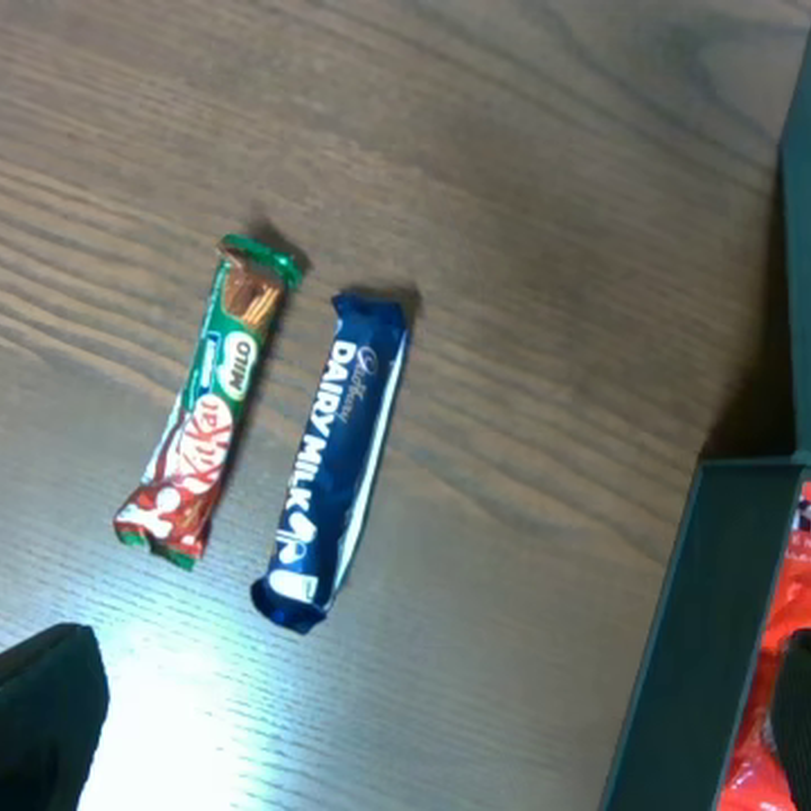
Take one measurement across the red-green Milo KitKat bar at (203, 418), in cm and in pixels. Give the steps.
Actual size ≈ 13.5 cm
Edges: (154, 548), (268, 249)
Size in pixels = √((268 − 154)² + (548 − 249)²) = 320 px
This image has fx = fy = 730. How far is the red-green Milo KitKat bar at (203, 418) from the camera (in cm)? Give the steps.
Distance from the camera = focal length × actual size / size in pixels = 730 × 13.5 / 320 = 30.8 cm
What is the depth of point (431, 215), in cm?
34.2
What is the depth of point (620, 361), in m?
0.345
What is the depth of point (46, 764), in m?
0.083
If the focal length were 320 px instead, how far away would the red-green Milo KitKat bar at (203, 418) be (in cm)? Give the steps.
Distance from the camera = focal length × actual size / size in pixels = 320 × 13.5 / 320 = 13.5 cm
